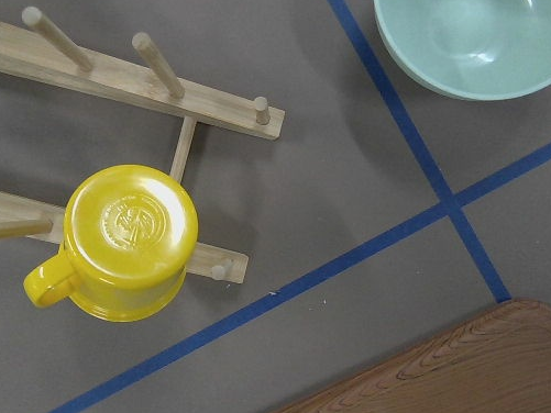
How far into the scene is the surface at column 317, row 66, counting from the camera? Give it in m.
0.357
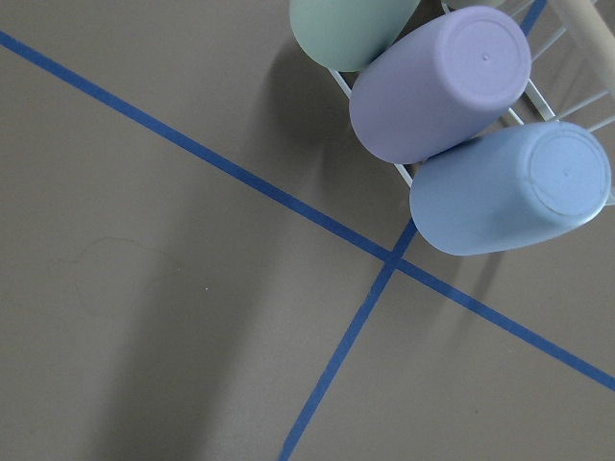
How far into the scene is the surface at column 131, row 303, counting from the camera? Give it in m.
0.368
